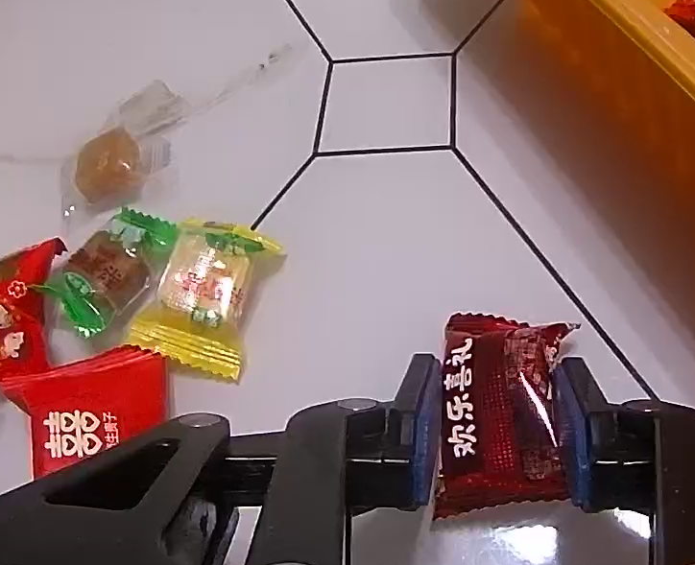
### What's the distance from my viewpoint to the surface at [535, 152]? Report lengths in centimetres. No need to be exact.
21cm, roughly.

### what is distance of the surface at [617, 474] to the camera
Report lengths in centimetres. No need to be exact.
Around 9cm.

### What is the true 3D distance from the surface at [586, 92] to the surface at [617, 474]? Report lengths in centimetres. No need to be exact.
16cm

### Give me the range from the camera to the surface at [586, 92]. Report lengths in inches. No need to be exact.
About 9in from the camera.

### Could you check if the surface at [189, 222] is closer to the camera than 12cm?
No

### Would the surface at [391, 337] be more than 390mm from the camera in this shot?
No

